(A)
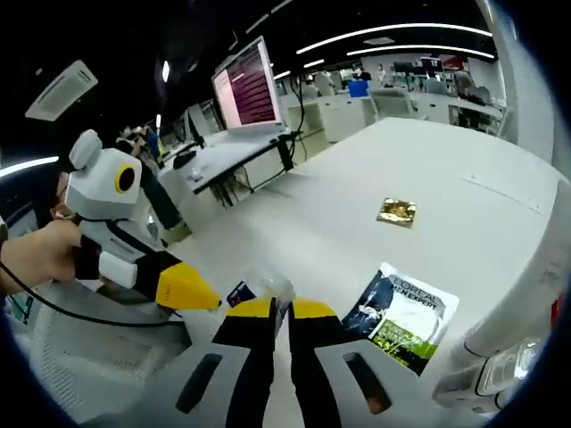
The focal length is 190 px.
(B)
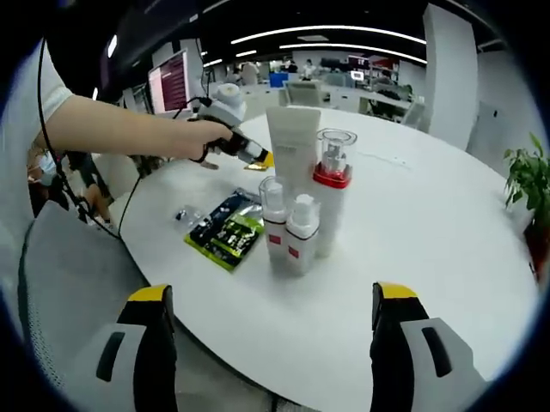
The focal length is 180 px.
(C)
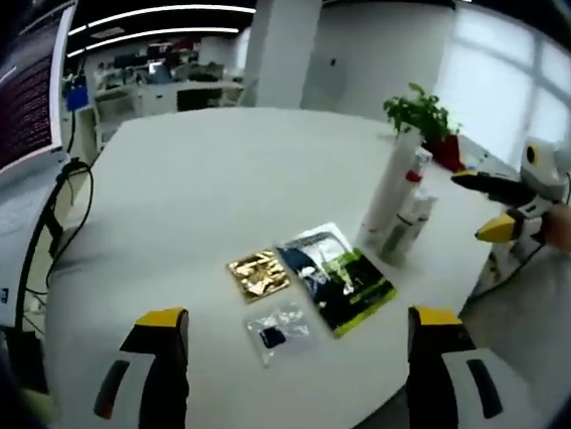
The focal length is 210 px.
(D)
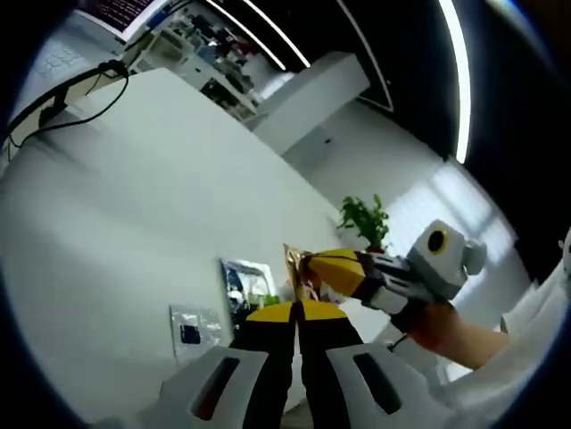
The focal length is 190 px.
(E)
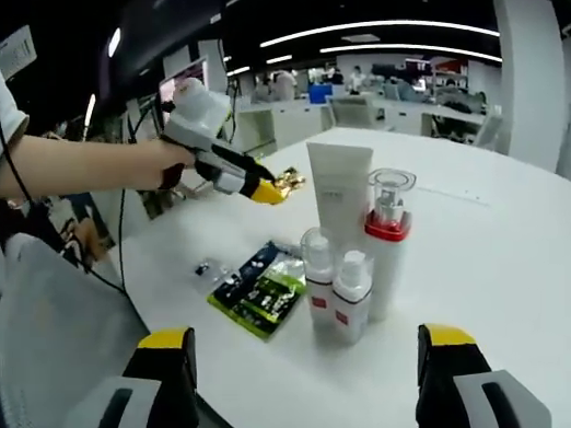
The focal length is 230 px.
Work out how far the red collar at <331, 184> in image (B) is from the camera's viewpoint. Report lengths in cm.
17.2

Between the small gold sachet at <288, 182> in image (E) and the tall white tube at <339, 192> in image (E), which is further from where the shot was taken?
small gold sachet

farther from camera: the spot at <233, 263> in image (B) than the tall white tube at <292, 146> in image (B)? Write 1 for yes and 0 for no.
1

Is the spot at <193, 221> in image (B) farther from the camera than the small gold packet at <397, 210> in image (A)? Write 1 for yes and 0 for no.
1

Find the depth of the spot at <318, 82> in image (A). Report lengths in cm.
339.0

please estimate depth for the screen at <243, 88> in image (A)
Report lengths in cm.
43.0

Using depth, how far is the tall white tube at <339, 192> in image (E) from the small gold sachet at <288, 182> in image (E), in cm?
15.2

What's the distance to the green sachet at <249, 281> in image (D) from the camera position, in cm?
29.3

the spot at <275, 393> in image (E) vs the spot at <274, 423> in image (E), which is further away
spot at <275, 393> in image (E)

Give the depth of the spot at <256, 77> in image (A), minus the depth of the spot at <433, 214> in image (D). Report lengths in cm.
-165.1

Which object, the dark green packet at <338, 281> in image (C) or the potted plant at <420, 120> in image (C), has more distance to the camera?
potted plant

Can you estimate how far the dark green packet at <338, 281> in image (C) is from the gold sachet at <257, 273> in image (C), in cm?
10.7

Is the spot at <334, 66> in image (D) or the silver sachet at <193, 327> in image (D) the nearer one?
silver sachet at <193, 327> in image (D)

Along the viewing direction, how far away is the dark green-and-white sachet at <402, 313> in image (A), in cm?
15.4

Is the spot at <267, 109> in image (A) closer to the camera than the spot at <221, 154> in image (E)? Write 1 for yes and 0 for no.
0

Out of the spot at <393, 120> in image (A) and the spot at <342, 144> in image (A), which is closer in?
spot at <342, 144> in image (A)

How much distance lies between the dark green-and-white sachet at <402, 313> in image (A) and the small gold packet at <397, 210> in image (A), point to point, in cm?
18.8

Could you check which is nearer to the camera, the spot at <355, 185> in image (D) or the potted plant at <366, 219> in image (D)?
potted plant at <366, 219> in image (D)

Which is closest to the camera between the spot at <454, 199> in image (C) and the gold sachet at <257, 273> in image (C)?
gold sachet at <257, 273> in image (C)

